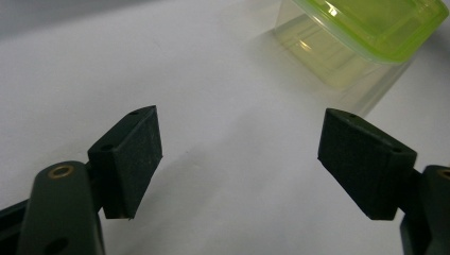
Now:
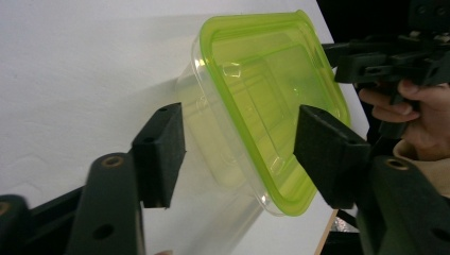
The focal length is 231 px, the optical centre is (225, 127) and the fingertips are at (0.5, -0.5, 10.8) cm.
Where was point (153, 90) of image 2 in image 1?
[254, 40]
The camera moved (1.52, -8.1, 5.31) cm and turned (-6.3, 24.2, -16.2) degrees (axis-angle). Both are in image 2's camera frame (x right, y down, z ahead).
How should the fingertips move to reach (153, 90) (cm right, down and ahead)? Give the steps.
Same point in image 1: (254, 40)
Lens distortion: small
Without the rotation = (254, 40) rotated by (6.3, -24.2, 16.2) degrees = (184, 6)
Parallax in y = 6 - 90 = -84 px
Pixels from centre = 6 - 127 = -121 px
Depth = (focal length * move down - pixels from centre * move ahead) / parallax = (231 * (-8.1) - (-121) * 5.31) / (-84) = (-1871.1 - (-642.51)) / (-84) = -1228.59 / (-84) = 14.6 cm
Right of the camera = (x - centre x) * depth / focal length = (153 - 225) * 14.6 / 231 = -4.6 cm
Down from the camera = (y - centre y) * depth / focal length = (90 - 127) * 14.6 / 231 = -2.3 cm
From the fingertips = (right, down, depth) - fingertips = (-4.6, -2.3, 14.6) - (0.5, -0.5, 10.8) = (-5.1, -1.8, 3.8) cm
Would closing now pinch that exact spot? no
